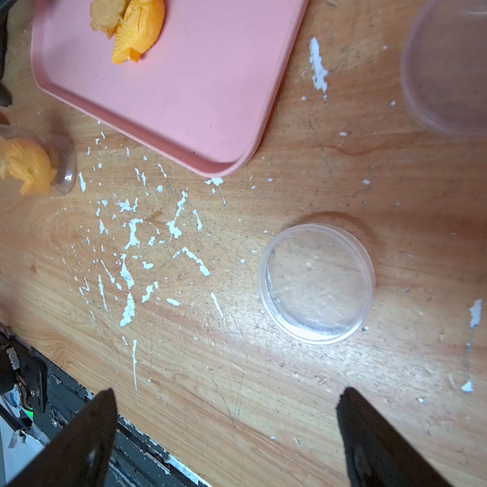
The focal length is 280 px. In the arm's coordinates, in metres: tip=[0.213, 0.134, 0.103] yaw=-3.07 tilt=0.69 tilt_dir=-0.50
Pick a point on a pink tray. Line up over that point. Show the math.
Pink tray: pixel (190, 100)
Where the gripper would land: (317, 319)
Error right in the image ≈ -0.098 m
Error up in the image ≈ 0.133 m
Image right, in the arm's axes = (cos(yaw), sin(yaw)) = (cos(-3.07), sin(-3.07)) = (-0.997, -0.072)
Image up, in the arm's axes = (-sin(yaw), cos(yaw)) = (0.072, -0.997)
Move = error right × image right + error up × image up = -0.098 × (-0.997, -0.072) + 0.133 × (0.072, -0.997) = (0.107, -0.126) m
Goal = tip + move = (0.213, 0.134) + (0.107, -0.126) = (0.320, 0.008) m
Distance to move = √(0.107² + (-0.126)²) = 0.165 m
Already lined up (within 0.02 m)? 0.165 ≥ 0.02, so no
